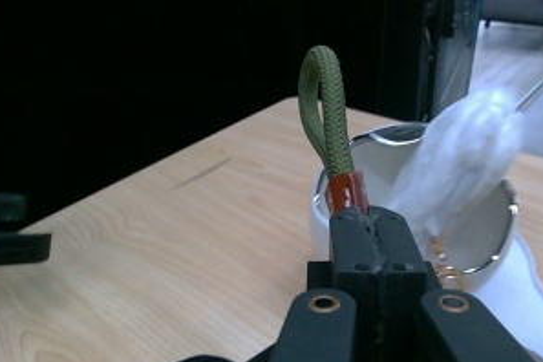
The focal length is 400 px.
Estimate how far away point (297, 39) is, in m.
1.373
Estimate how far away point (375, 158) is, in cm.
28.0
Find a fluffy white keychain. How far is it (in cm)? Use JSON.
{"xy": [457, 165], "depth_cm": 18.8}
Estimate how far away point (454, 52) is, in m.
1.580
